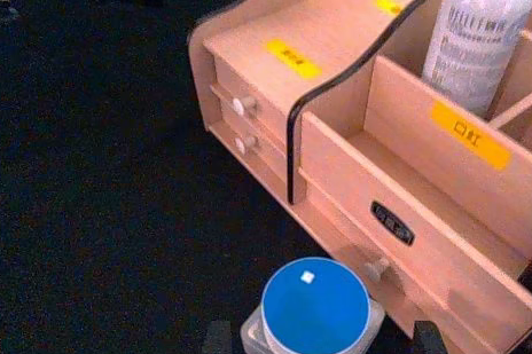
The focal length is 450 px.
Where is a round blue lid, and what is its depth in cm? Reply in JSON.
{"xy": [315, 298], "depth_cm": 22.5}
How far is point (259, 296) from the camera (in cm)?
28.5
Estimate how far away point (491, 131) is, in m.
0.231
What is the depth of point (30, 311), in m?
0.275
